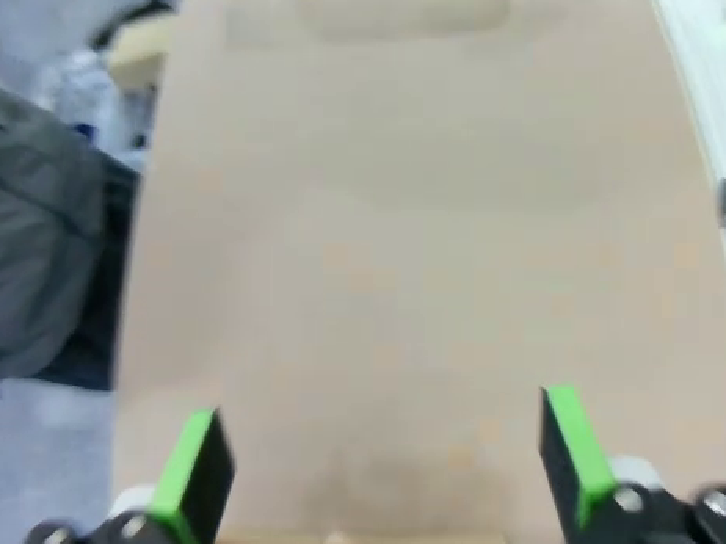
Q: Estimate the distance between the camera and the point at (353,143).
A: 564 mm
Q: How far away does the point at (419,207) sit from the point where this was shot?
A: 530 mm
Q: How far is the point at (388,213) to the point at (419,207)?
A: 30 mm
